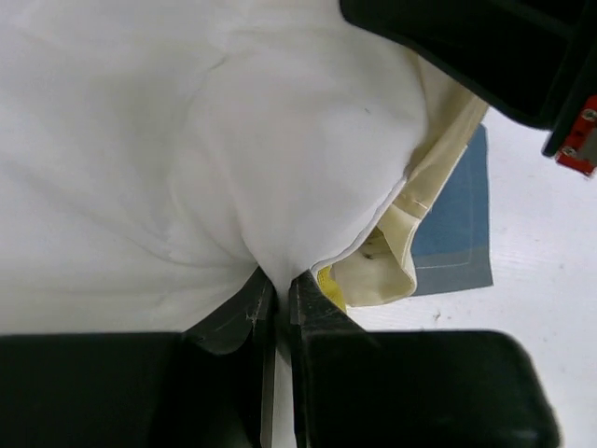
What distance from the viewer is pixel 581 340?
0.977 ft

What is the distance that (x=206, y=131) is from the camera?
17.7 centimetres

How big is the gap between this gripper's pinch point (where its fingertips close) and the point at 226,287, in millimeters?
65

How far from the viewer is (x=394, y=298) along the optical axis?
24.7cm

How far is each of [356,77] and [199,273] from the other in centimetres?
13.1

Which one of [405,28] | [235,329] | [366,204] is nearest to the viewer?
[235,329]

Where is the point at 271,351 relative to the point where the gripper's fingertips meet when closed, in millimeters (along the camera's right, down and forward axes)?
(-3, 17, -52)

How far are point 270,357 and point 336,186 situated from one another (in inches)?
3.32

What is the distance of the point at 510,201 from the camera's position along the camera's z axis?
0.923 feet

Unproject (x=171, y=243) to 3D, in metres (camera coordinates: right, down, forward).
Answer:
(-0.074, 0.008, 0.199)

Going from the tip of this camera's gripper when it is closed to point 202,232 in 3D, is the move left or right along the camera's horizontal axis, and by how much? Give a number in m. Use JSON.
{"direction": "left", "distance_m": 0.048}

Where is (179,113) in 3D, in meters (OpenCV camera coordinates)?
(-0.065, -0.061, 0.187)

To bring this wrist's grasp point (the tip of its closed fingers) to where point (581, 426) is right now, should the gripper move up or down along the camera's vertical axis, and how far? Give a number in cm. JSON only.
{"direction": "down", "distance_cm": 14.8}

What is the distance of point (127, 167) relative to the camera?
193 millimetres

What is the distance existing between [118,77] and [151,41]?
0.083ft

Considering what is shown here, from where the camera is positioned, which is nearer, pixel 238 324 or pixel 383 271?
pixel 238 324

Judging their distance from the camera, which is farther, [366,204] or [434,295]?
[434,295]

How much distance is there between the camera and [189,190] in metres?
0.187

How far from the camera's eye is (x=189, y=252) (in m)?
0.197

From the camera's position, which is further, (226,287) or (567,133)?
(226,287)

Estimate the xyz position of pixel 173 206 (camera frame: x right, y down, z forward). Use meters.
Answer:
(-0.071, -0.012, 0.194)

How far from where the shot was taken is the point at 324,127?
159 millimetres

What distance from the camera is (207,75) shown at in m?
0.179

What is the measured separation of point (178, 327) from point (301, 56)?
157mm

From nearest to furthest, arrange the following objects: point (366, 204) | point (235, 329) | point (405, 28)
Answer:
point (235, 329)
point (405, 28)
point (366, 204)

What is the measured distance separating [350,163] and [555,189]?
22.7cm
